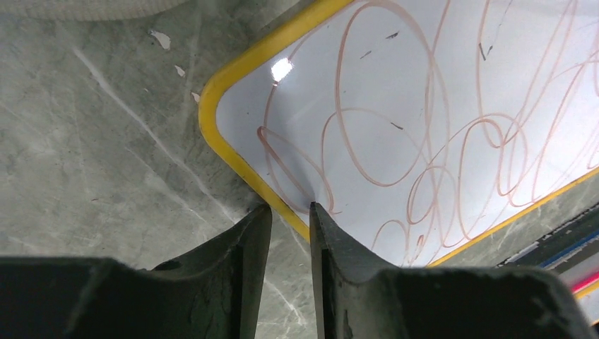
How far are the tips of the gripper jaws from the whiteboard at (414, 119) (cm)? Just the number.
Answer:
7.3
